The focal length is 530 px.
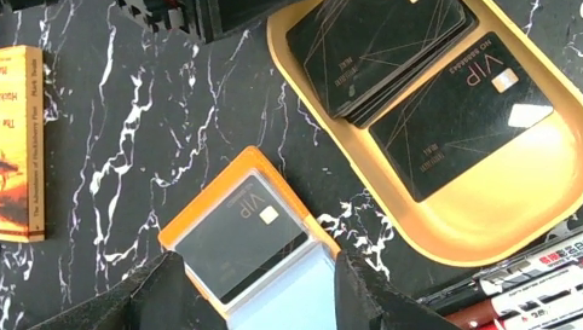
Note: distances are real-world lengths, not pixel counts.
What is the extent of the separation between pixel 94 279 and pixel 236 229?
0.579 ft

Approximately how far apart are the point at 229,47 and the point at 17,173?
0.790 ft

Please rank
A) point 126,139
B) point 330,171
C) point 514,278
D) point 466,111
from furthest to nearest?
point 126,139, point 330,171, point 466,111, point 514,278

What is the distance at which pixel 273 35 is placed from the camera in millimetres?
308

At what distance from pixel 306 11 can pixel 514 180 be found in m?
0.15

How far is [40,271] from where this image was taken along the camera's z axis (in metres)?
0.48

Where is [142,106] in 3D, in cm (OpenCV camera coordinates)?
(-11.8, -4.5, 41.6)

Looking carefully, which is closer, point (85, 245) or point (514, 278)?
point (514, 278)

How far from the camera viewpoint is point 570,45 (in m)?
0.27

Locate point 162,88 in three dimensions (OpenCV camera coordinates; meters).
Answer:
(-0.099, -0.058, 0.405)

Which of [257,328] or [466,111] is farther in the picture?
[257,328]

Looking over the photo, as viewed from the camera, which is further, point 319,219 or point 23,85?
point 23,85

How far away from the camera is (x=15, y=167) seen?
469 millimetres

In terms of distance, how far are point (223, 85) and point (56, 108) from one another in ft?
0.61

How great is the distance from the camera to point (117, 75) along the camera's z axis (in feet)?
1.41

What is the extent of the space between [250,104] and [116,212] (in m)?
0.15

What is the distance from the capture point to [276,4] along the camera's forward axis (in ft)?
0.92

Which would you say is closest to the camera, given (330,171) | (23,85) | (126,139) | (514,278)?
(514,278)

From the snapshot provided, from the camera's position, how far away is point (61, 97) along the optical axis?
467mm

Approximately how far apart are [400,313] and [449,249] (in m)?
0.19

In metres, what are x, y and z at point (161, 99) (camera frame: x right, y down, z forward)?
(-0.100, -0.050, 0.405)

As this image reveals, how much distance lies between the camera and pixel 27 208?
1.512ft

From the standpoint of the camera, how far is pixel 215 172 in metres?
0.38
